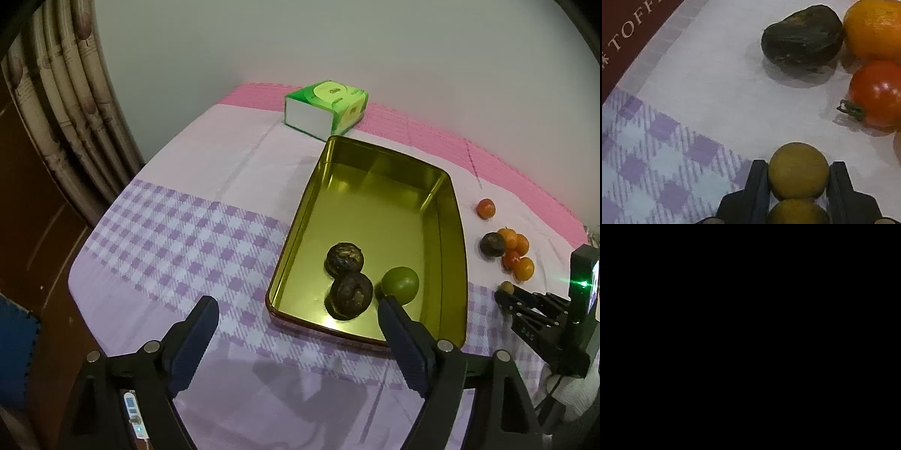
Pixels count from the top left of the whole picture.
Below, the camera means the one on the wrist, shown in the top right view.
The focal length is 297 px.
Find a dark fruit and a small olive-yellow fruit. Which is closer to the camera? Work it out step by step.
Dark fruit: at (802, 42), depth ≈ 13.2 cm
Small olive-yellow fruit: at (798, 171), depth ≈ 11.0 cm
Compare the depths: 11.0 < 13.2
Answer: small olive-yellow fruit
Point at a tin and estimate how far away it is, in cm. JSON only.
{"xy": [614, 52], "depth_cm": 14.2}
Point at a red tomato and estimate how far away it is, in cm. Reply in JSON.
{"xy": [882, 92], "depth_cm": 12.4}
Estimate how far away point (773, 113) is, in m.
0.14
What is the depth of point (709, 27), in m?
0.17
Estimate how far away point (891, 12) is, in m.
0.13
